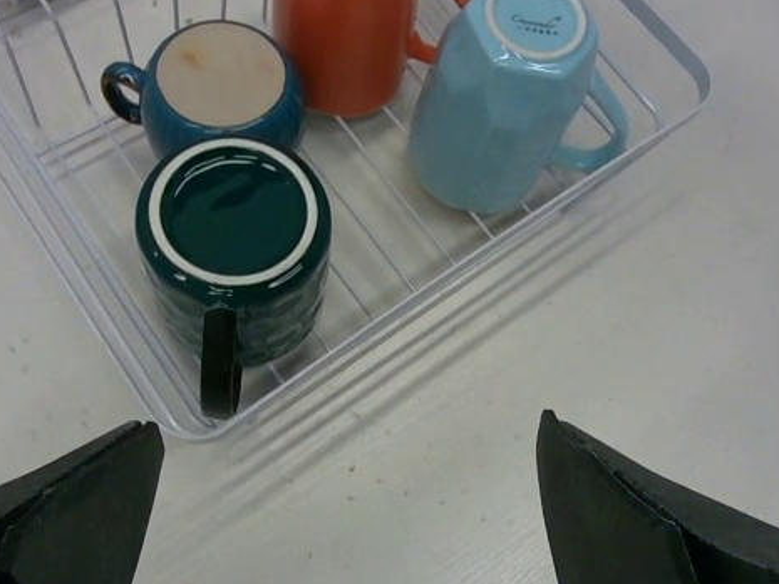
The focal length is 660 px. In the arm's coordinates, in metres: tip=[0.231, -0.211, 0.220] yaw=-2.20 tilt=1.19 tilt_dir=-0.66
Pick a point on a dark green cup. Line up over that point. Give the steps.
Dark green cup: pixel (230, 210)
Spot straight below the gripper: (322, 530)
Error right in the picture ≈ -0.044 m
Error up in the picture ≈ 0.120 m
Picture right, in the arm's axes = (cos(yaw), sin(yaw)) = (cos(-2.20), sin(-2.20)) = (-0.589, -0.808)
Picture up, in the arm's axes = (-sin(yaw), cos(yaw)) = (0.808, -0.589)
Move = error right · picture right + error up · picture up = -0.044 · (-0.589, -0.808) + 0.120 · (0.808, -0.589) = (0.123, -0.035) m
Target = tip + move = (0.231, -0.211) + (0.123, -0.035) = (0.354, -0.246) m
Distance to move = √(0.123² + (-0.035)²) = 0.128 m
Lined up before the move (within 0.02 m)? 0.128 ≥ 0.02, so no
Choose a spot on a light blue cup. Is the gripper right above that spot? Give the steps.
Light blue cup: pixel (510, 81)
Spot straight below the gripper: (322, 530)
Error right in the picture ≈ 0.075 m
Error up in the picture ≈ 0.184 m
Picture right, in the arm's axes = (cos(yaw), sin(yaw)) = (cos(-2.20), sin(-2.20)) = (-0.589, -0.808)
Picture up, in the arm's axes = (-sin(yaw), cos(yaw)) = (0.808, -0.589)
Move = error right · picture right + error up · picture up = 0.075 · (-0.589, -0.808) + 0.184 · (0.808, -0.589) = (0.104, -0.169) m
Target = tip + move = (0.231, -0.211) + (0.104, -0.169) = (0.335, -0.380) m
Distance to move = √(0.104² + (-0.169)²) = 0.198 m
Lined up (within 0.02 m)? 0.198 ≥ 0.02, so no
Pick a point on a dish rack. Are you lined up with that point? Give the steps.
Dish rack: pixel (19, 52)
Spot straight below the gripper: (322, 530)
Error right in the picture ≈ -0.201 m
Error up in the picture ≈ 0.288 m
Picture right, in the arm's axes = (cos(yaw), sin(yaw)) = (cos(-2.20), sin(-2.20)) = (-0.589, -0.808)
Picture up, in the arm's axes = (-sin(yaw), cos(yaw)) = (0.808, -0.589)
Move = error right · picture right + error up · picture up = -0.201 · (-0.589, -0.808) + 0.288 · (0.808, -0.589) = (0.351, -0.007) m
Target = tip + move = (0.231, -0.211) + (0.351, -0.007) = (0.582, -0.218) m
Distance to move = √(0.351² + (-0.007)²) = 0.351 m
Lined up (within 0.02 m)? 0.351 ≥ 0.02, so no
